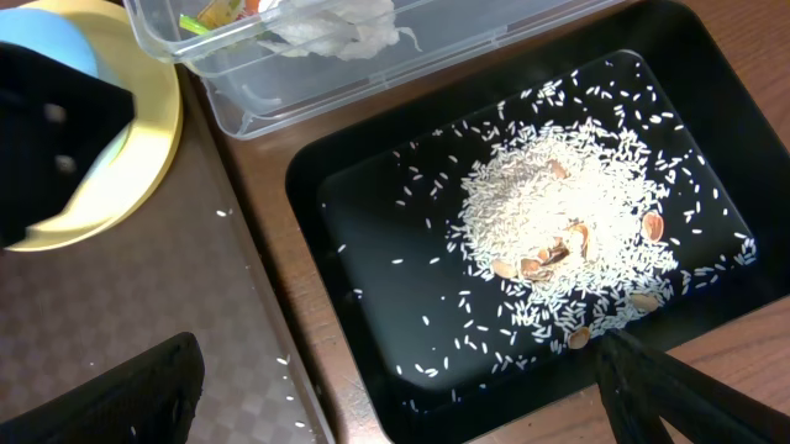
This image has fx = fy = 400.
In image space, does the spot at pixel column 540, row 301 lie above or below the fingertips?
In the picture, the spot at pixel column 540, row 301 is above the fingertips.

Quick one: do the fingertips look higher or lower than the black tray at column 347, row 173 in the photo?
In the photo, the fingertips appear lower than the black tray at column 347, row 173.

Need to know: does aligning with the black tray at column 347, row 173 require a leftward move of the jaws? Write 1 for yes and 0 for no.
1

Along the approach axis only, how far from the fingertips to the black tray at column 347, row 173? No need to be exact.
Around 19 cm forward.

